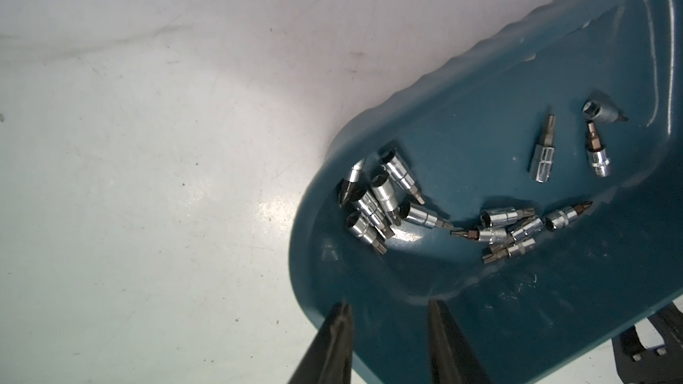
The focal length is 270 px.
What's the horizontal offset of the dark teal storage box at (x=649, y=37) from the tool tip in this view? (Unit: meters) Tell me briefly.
Looks like 0.160 meters to the right.
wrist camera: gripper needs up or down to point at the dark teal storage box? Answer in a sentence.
It has to go up to point at the dark teal storage box.
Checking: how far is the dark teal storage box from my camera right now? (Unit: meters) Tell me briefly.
Close to 0.158 meters.
